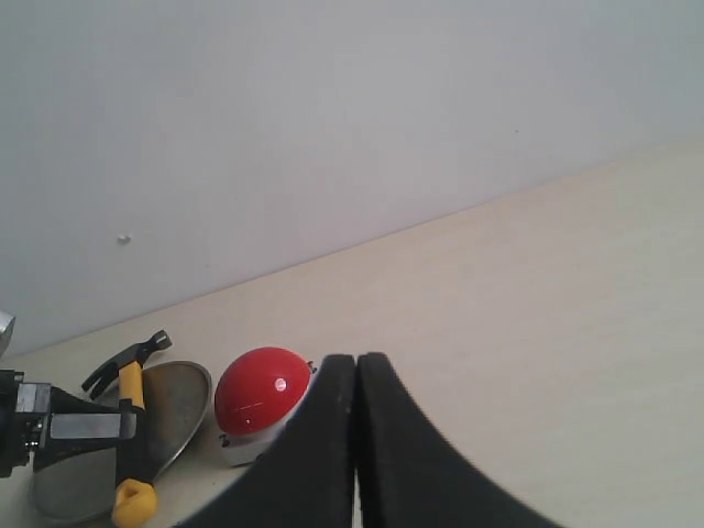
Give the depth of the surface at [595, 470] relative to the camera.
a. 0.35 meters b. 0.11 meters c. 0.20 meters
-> a
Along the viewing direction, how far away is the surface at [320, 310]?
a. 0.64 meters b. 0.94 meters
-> a
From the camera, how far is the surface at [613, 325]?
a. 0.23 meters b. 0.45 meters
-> b
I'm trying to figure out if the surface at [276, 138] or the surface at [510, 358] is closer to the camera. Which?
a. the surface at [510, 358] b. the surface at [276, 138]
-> a
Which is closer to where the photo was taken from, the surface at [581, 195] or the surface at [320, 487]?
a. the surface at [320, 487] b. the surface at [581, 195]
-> a
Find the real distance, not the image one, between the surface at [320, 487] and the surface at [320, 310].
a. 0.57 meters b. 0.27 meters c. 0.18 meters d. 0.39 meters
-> a
